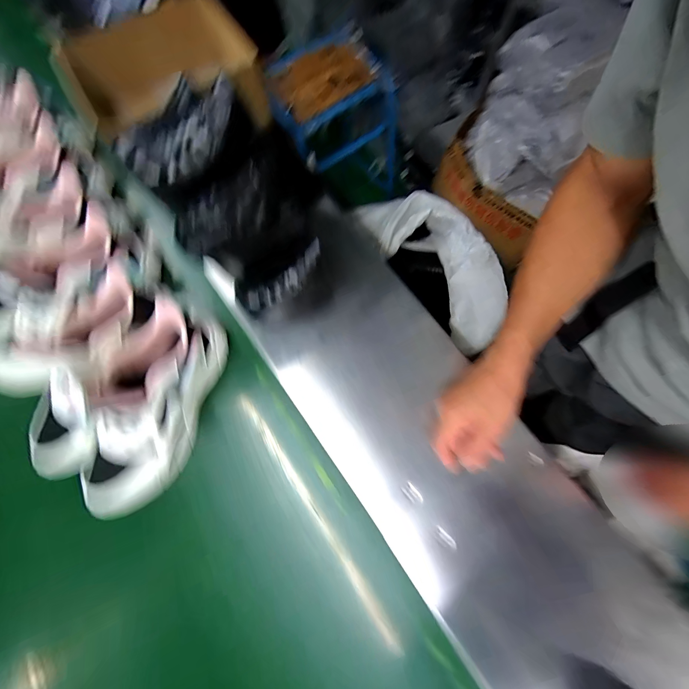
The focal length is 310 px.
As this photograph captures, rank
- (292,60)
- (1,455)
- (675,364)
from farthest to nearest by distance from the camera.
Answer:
(292,60) > (1,455) > (675,364)

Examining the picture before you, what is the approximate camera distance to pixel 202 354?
1.405ft

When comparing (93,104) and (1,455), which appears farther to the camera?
(93,104)

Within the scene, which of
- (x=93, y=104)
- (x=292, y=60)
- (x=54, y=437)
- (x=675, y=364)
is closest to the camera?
(x=675, y=364)

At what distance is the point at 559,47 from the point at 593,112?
65.4cm

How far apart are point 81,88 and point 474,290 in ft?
3.093

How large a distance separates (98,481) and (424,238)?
1054 mm

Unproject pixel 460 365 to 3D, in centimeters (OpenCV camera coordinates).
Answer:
(17.9, 3.2, 47.1)

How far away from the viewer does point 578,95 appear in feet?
2.225

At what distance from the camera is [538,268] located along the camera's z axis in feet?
1.129

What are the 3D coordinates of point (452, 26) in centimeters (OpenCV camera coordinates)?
(40.5, -118.9, 114.5)

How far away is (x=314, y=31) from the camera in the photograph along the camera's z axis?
1307 millimetres

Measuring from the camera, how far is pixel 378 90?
860mm

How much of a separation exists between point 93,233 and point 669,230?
0.628m

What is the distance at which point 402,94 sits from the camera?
1.172 m

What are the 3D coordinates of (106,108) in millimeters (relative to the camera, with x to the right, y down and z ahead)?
(-461, -457, 594)

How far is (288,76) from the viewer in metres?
0.800

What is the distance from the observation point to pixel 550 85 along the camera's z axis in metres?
0.664

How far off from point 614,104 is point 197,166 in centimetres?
38.3

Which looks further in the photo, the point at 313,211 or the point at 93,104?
the point at 93,104

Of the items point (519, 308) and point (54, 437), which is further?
point (54, 437)

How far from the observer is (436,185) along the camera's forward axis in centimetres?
102.7

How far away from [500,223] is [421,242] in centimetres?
25.6
